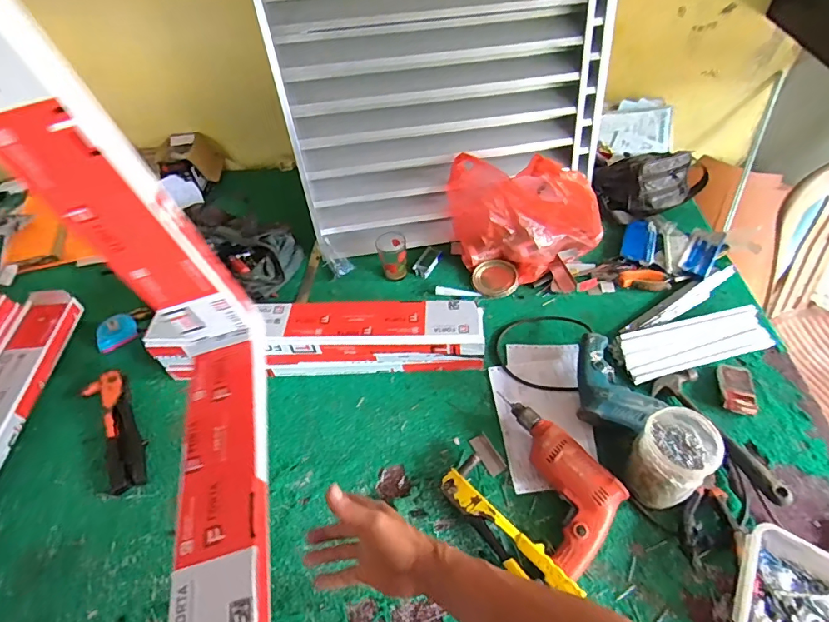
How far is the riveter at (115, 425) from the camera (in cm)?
82.9
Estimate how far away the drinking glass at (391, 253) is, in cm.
105.8
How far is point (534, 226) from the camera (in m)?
0.916
